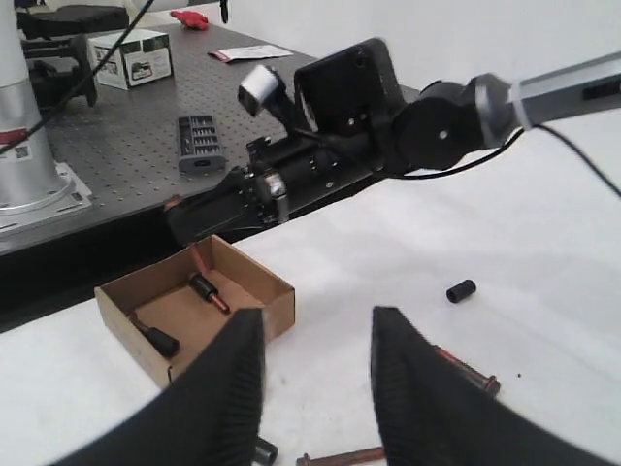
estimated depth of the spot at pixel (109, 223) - 23 in
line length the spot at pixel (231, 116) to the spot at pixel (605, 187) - 26 in
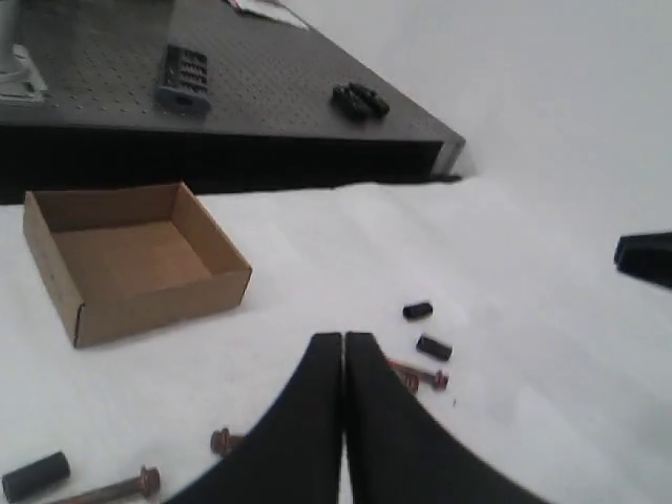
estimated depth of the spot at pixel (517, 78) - 36 in
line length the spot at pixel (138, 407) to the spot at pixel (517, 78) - 32 in
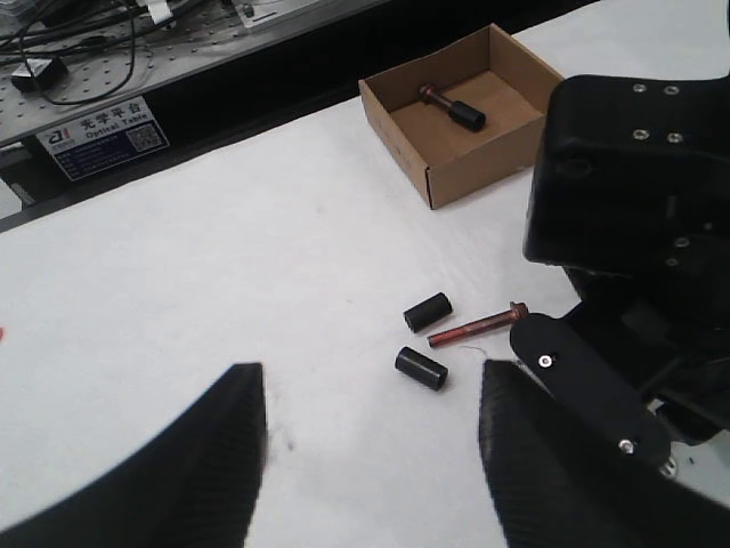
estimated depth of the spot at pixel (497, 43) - 22 in
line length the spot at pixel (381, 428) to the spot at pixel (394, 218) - 7 in
